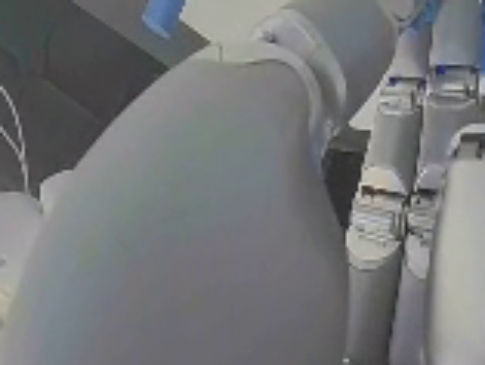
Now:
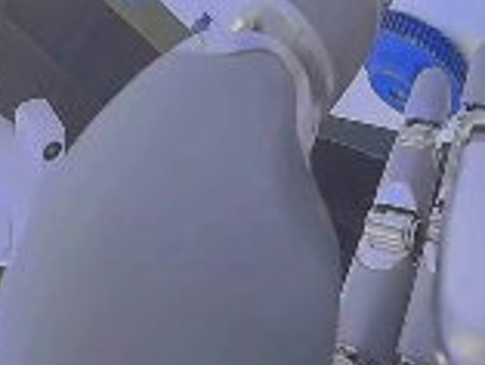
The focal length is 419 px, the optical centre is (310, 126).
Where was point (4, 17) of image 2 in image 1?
[44, 82]
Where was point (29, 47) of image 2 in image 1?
[72, 109]
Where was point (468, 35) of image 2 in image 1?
out of view
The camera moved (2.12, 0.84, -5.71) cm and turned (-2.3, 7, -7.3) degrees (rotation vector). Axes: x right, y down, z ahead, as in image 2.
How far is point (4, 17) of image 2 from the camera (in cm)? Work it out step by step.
Match in image 1: (44, 82)
Lens distortion: too large to triangulate
Depth by eye: about 106.1 cm
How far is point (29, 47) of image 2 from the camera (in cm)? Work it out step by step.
Match in image 1: (72, 109)
Lens distortion: too large to triangulate
Depth by eye: about 109.1 cm
